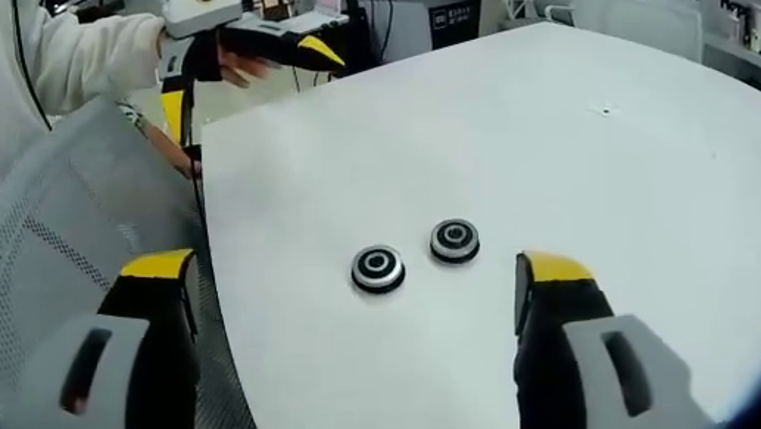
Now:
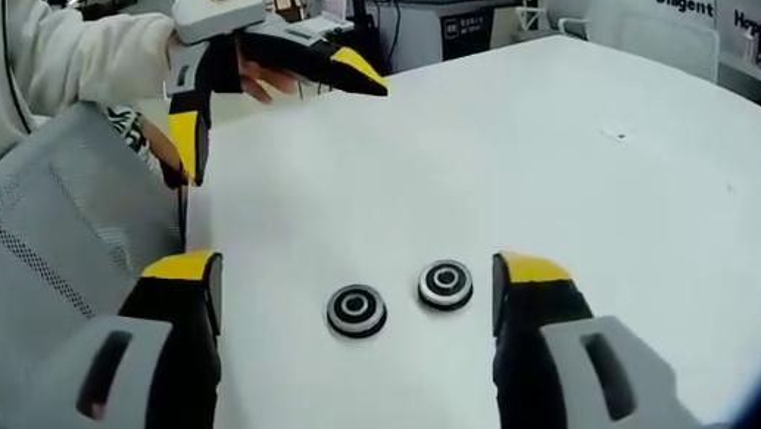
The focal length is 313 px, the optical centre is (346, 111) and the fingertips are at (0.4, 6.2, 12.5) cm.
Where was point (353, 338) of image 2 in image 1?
[375, 294]
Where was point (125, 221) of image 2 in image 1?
[144, 209]
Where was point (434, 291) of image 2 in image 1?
[445, 245]
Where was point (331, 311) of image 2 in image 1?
[355, 269]
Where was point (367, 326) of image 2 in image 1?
[387, 281]
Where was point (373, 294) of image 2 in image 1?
[392, 252]
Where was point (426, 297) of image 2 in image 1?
[437, 251]
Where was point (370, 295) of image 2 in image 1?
[389, 253]
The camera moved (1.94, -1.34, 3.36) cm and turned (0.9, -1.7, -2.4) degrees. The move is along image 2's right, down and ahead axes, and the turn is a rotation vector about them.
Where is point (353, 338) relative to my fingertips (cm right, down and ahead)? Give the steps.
Same point in image 1: (375, 294)
Lens distortion: too large to triangulate
Estimated depth ≈ 18.7 cm
Right of the camera ≈ 0.5 cm
Down from the camera ≈ 16.8 cm
Offset = (right, down, depth) - fingertips = (0.5, 16.8, 18.7) - (0.4, 6.2, 12.5) = (0.1, 10.6, 6.2) cm
If I closed now, would that point be between the fingertips? no
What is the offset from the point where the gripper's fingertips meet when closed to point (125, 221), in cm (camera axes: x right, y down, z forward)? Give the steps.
Same point in image 1: (144, 209)
Lens distortion: too large to triangulate
Estimated depth ≈ 24.8 cm
Right of the camera ≈ -22.7 cm
Down from the camera ≈ 11.4 cm
Offset = (right, down, depth) - fingertips = (-22.7, 11.4, 24.8) - (0.4, 6.2, 12.5) = (-23.1, 5.2, 12.3) cm
If I closed now, would that point be between the fingertips? no
